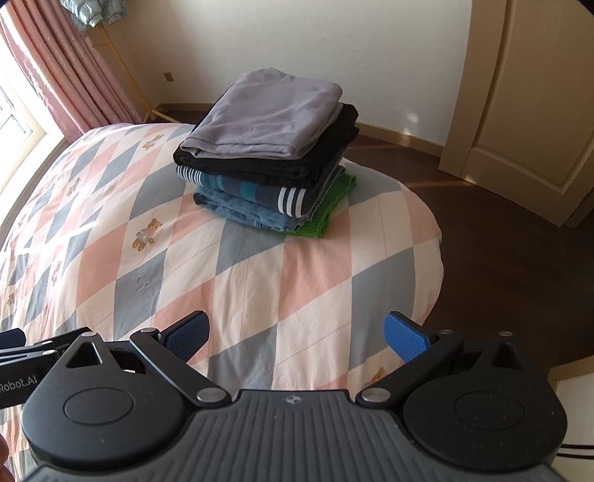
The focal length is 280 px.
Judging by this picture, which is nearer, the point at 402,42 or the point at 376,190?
the point at 376,190

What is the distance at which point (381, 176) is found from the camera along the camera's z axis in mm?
556

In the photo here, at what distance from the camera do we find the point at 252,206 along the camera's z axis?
46.6 centimetres

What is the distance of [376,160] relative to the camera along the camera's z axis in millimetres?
1278

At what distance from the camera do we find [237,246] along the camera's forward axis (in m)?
0.501

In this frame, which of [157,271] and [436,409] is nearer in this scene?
[436,409]

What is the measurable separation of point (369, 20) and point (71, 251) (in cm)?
132.8

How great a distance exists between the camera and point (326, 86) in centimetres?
37.6

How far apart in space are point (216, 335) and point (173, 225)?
0.874 ft

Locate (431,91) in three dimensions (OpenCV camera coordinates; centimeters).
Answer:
(59.9, -71.4, 96.7)

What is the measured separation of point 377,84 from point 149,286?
4.049 feet

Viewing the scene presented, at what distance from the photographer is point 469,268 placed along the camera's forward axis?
94.7 centimetres

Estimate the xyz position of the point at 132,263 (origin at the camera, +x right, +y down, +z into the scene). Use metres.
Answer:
(-0.351, 0.024, 0.521)

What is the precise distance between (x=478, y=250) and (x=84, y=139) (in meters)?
1.787

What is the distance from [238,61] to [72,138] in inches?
47.95

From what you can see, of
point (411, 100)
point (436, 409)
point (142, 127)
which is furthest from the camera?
point (411, 100)

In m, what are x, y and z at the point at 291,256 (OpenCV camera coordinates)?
(-0.007, 0.008, 0.484)

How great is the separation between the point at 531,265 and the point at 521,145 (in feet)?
1.706

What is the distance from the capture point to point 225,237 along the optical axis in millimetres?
513

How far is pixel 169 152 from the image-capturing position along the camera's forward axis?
25.75 inches

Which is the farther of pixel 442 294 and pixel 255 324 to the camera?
pixel 442 294

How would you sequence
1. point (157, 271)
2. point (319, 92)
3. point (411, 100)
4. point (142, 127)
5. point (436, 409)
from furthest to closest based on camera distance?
1. point (411, 100)
2. point (142, 127)
3. point (157, 271)
4. point (319, 92)
5. point (436, 409)

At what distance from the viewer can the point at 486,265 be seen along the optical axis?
3.084 feet
